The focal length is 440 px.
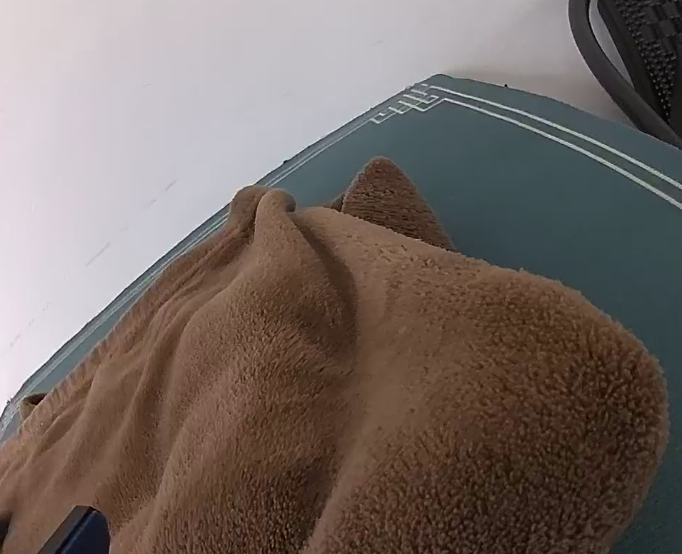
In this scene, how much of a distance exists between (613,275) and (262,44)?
1.362 feet

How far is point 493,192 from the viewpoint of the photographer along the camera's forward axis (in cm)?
27.4

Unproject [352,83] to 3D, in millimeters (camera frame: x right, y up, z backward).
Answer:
(19, 226, -480)

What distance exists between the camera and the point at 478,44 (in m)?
0.471

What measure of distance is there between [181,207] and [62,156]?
16.9 cm

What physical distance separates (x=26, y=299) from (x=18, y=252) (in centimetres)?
8.2

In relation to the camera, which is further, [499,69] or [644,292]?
[499,69]

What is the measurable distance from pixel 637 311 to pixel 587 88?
0.511 m

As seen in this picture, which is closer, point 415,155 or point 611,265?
point 611,265

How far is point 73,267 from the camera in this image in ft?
1.752

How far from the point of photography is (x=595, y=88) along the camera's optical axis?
1.695 ft

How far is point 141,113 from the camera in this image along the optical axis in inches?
17.84

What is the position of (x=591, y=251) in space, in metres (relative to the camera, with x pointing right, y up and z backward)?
(0.123, 0.019, -0.193)

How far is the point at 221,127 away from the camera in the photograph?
48.2cm

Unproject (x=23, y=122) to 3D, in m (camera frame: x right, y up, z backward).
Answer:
(-0.367, 0.215, -0.416)

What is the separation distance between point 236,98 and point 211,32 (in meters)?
0.085

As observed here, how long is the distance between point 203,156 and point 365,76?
211mm

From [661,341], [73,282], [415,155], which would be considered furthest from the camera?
[73,282]

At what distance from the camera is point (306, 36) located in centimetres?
43.9

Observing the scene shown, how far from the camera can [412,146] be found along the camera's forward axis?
0.384 meters

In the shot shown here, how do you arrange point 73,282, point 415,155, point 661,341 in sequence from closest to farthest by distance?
point 661,341 < point 415,155 < point 73,282

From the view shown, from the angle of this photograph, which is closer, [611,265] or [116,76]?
[611,265]

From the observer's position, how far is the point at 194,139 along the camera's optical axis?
0.484 metres
